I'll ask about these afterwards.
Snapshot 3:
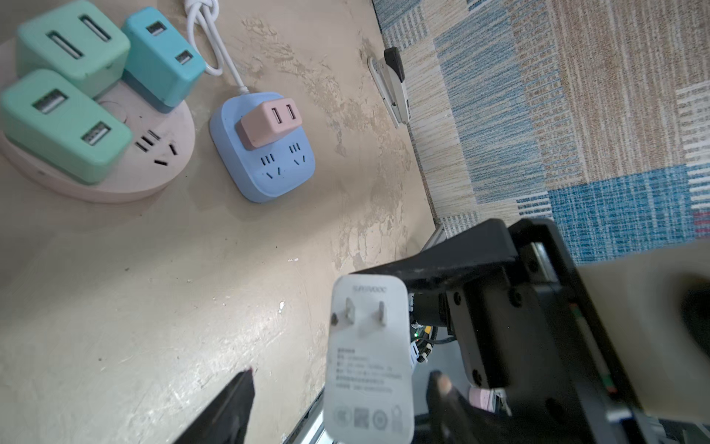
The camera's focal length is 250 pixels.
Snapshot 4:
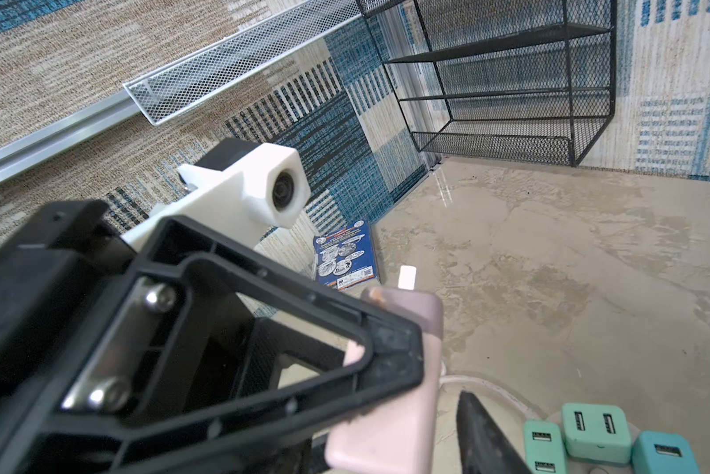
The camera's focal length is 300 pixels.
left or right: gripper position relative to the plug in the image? left
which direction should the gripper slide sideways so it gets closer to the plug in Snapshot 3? left
